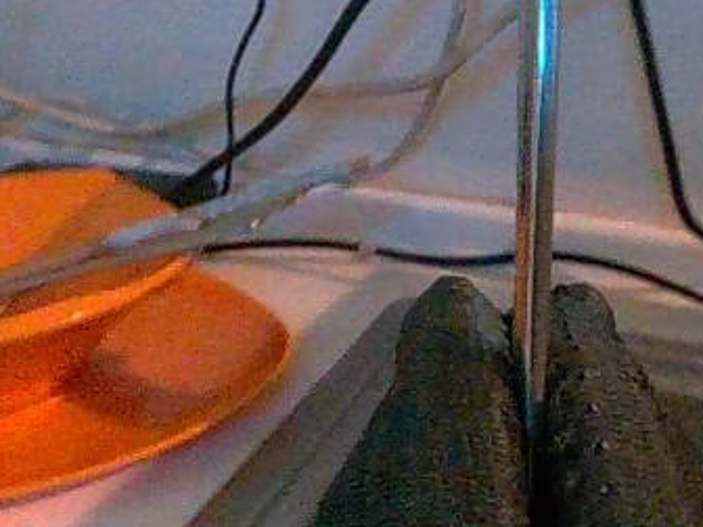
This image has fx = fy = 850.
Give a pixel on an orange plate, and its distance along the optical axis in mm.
x=95, y=390, 338 millimetres
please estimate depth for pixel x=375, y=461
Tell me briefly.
67 millimetres, roughly.
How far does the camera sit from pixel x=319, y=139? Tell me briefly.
473 millimetres or so.
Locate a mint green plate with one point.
I don't see any mint green plate in this image.
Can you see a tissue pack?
no
